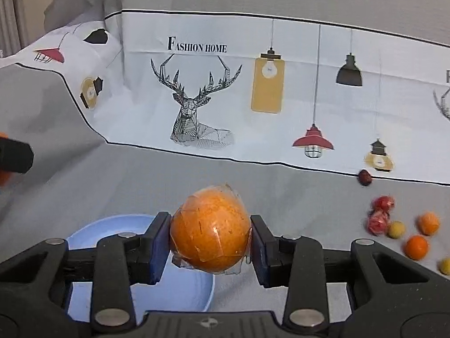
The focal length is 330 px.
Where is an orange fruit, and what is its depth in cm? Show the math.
Location: (209, 230)
Endpoints: (182, 204), (244, 254)
Size in the image = sqrt((244 - 182)^2 + (254 - 204)^2) = 80 px
Physical size ≈ 3.3 cm
Distance = focal length * physical size / size in the image = 330 * 3.3 / 80 = 13.6 cm
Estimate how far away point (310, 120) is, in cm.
64.7
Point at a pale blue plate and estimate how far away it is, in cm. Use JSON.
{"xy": [182, 289], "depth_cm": 37.0}
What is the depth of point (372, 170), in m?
0.578
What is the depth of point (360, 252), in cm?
8.4
